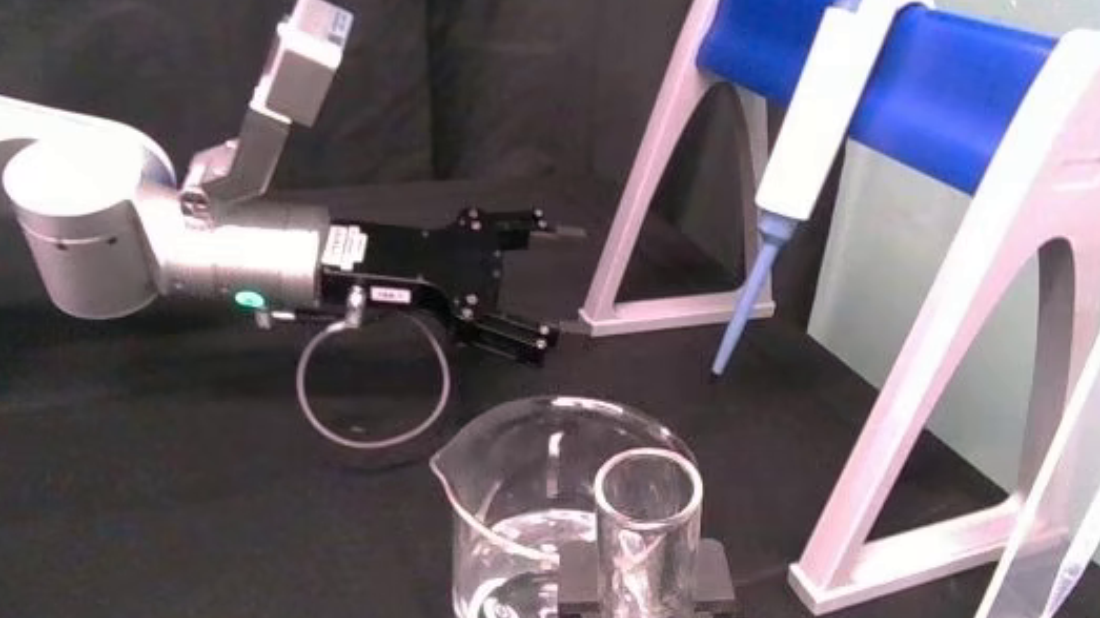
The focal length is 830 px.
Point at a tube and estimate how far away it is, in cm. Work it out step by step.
Location: (648, 488)
Opposite edges: (600, 591), (693, 591)
Span in pixels = 693 - 600 = 93 px
Physical span ≈ 1.6 cm
Depth = focal length · physical span / span in pixels = 830 · 1.6 / 93 = 14.3 cm
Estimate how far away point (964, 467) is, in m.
0.52
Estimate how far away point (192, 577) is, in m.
0.40
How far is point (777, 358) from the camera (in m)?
0.63
